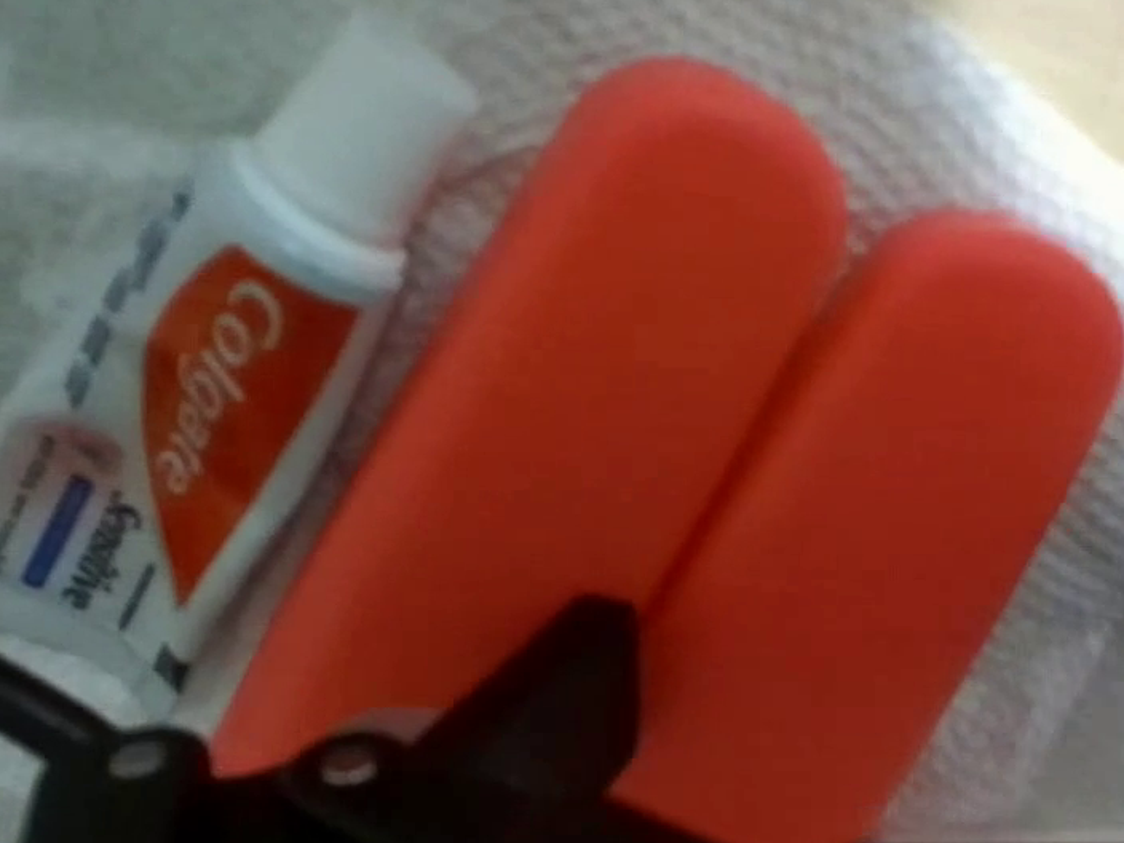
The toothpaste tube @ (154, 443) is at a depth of 146 mm.
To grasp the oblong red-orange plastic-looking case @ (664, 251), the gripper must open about 38 mm.
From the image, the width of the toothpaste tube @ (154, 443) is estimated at 32 mm.
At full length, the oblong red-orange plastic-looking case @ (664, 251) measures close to 84 mm.
